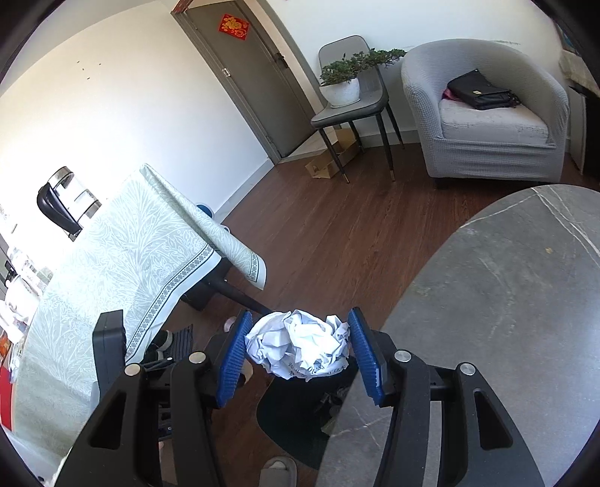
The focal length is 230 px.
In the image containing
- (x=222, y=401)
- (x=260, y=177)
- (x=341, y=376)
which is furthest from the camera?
(x=260, y=177)

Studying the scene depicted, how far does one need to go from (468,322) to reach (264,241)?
125.5 centimetres

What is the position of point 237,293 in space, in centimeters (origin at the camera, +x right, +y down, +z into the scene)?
(-19.3, 12.8, 69.4)

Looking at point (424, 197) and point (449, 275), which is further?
point (424, 197)

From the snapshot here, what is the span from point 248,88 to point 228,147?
65.4cm

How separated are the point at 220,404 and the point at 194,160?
1.946 metres

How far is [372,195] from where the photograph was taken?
1131 mm

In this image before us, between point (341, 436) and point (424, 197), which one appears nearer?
point (341, 436)

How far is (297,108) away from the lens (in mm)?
2199

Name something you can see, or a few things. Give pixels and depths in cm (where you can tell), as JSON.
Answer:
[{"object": "grey table", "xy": [506, 300]}, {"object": "crumpled paper ball", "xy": [300, 347], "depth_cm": 8.5}]

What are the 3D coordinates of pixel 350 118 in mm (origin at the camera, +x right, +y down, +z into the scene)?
(247, -652, 961)

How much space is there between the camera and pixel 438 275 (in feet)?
0.530

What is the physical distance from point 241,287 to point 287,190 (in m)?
0.840

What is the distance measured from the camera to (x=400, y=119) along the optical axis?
120.6cm

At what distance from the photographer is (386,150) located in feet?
3.379

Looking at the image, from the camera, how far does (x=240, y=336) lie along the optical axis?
3.67 inches

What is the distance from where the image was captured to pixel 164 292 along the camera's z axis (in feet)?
1.498

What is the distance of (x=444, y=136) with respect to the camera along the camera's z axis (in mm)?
657
